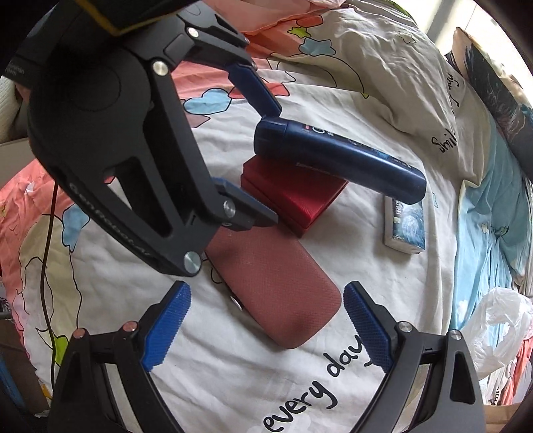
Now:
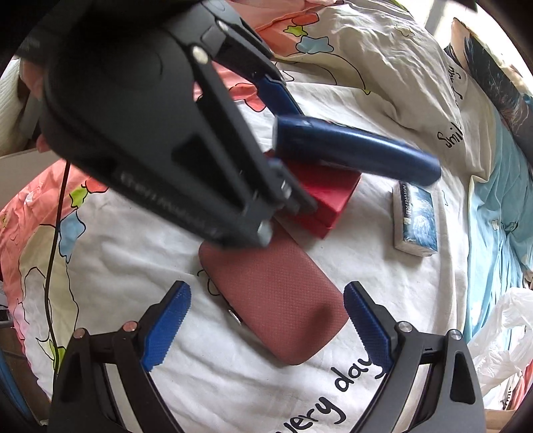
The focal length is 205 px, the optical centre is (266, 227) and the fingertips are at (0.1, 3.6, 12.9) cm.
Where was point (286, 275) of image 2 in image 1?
[282, 265]
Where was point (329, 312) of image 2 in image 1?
[322, 300]
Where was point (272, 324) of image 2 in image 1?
[270, 311]
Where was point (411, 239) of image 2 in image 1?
[400, 237]
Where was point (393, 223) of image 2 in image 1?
[384, 221]
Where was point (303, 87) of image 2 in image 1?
[304, 88]
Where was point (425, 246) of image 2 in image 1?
[413, 244]
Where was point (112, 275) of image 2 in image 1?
[118, 264]
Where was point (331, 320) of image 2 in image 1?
[324, 308]
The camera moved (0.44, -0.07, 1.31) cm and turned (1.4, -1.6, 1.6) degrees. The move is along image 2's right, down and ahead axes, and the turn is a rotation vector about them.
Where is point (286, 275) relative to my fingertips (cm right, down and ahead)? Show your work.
Same point in image 1: (282, 265)
Lens distortion: small
With the camera's turn undone = (282, 265) rotated by (-1.4, 1.6, -1.6) degrees = (289, 270)
Parallax in y = 270 − 275 = -5 px, too small to triangulate
Depth ≈ 12.9 cm
Right of the camera = (x − centre x) × depth / focal length = (286 − 266) × 12.9 / 205 = 1.3 cm
Down from the camera = (y − centre y) × depth / focal length = (275 − 227) × 12.9 / 205 = 3.0 cm
From the fingertips = (right, down, depth) − fingertips = (1.3, 3.0, 12.9) − (0.1, 3.6, 12.9) = (1.2, -0.6, 0.0) cm
Would the fingertips close on that exact spot? yes
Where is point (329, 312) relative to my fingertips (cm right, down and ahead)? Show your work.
Same point in image 1: (322, 300)
Lens distortion: small
With the camera's turn undone = (322, 300) rotated by (-1.4, 1.6, -1.6) degrees = (331, 305)
Parallax in y = 305 − 312 = -7 px, too small to triangulate
Depth ≈ 12.1 cm
Right of the camera ≈ 4.1 cm
Down from the camera ≈ 5.5 cm
From the fingertips = (right, down, depth) − fingertips = (4.1, 5.5, 12.1) − (0.1, 3.6, 12.9) = (4.0, 1.9, -0.8) cm
Would the fingertips close on that exact spot? maybe
